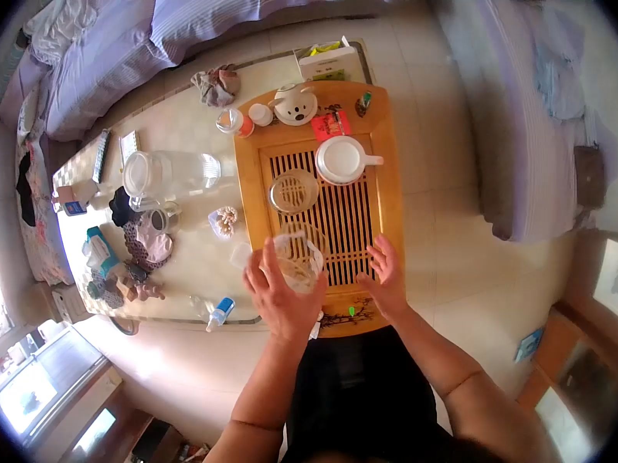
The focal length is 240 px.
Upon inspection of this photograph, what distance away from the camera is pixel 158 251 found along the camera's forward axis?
0.59 meters

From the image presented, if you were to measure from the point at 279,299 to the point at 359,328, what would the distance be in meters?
0.32

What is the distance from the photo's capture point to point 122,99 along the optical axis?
856mm

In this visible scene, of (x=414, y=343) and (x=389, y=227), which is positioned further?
(x=389, y=227)

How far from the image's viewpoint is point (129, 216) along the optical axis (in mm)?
583

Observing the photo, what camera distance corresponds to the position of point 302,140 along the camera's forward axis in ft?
1.46

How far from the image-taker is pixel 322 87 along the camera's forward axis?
0.41 m

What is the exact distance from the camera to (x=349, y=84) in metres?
0.41

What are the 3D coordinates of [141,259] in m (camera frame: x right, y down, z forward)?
(-0.533, 0.094, 0.612)

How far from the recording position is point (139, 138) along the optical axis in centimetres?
52.9

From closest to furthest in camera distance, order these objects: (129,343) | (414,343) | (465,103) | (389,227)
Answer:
(414,343), (389,227), (465,103), (129,343)

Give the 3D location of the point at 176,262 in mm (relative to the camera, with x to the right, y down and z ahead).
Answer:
(-388, 94, 613)

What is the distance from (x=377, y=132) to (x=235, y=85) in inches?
13.67

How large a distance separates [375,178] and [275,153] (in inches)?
8.10

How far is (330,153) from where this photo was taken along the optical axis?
1.191ft

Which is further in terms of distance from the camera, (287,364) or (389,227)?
(389,227)

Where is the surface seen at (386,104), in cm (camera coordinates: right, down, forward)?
(16.1, -26.5, 42.3)

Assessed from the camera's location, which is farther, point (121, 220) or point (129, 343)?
point (129, 343)

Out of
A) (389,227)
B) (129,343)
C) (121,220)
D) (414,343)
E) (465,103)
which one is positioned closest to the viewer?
(414,343)

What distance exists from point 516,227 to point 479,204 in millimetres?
333

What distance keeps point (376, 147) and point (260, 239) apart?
0.30 metres

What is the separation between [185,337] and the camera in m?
1.25

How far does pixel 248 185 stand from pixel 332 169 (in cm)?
18.8
